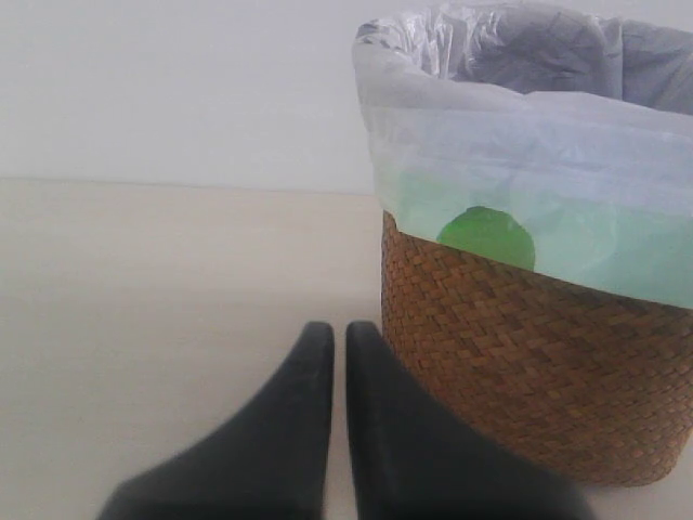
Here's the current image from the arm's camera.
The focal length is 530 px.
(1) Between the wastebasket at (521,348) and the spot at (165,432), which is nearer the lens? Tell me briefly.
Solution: the wastebasket at (521,348)
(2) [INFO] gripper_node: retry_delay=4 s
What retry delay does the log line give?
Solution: The log line gives a retry delay of 4 s.
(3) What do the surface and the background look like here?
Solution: The surface is smooth and pale beige, with a plain whitish background behind it.
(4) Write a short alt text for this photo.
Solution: A gripper's dark fingers point toward a woven brown basket with a plastic bag inside it.
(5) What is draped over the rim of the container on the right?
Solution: A translucent plastic liner is folded over the rim of the woven brown basket.
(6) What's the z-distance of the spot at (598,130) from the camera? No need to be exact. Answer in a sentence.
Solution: That's 192 mm.
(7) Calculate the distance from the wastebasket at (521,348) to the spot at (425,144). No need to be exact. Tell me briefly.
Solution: ~118 mm
